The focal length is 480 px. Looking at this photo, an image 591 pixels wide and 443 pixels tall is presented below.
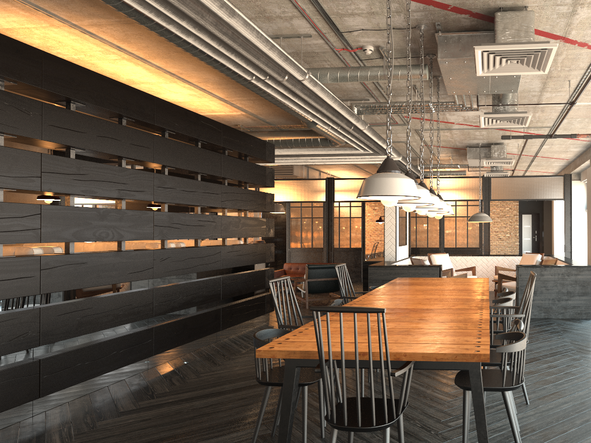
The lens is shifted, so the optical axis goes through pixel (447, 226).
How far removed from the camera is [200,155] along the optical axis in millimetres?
5588

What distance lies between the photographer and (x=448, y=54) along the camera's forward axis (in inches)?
164

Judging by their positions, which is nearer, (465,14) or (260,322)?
(465,14)

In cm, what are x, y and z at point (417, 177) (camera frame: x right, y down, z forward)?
(-75, -120, 1192)

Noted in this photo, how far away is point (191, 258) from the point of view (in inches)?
213

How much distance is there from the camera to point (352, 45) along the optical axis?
176 inches

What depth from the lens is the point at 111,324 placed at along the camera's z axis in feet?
14.0

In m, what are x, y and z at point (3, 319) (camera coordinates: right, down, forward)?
(-3.07, 0.64, 3.31)

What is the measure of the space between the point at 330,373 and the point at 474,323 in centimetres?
107

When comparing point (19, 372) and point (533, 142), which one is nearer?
point (19, 372)

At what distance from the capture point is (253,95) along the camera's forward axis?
19.9ft

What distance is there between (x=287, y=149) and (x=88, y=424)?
544 cm

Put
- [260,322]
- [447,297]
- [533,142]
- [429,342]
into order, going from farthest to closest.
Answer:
1. [533,142]
2. [260,322]
3. [447,297]
4. [429,342]

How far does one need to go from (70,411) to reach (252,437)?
5.45 feet

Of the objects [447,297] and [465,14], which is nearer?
[465,14]

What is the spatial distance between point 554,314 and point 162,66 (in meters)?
6.09

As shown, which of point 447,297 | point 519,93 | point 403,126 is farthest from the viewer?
point 403,126

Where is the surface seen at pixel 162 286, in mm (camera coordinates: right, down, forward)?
(-2929, 623, 4932)

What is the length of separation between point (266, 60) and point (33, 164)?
185cm

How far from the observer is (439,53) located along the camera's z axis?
13.7ft

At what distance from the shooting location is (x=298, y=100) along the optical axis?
16.2 ft

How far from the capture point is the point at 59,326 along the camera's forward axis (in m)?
3.75

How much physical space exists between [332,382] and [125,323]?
3.29 metres
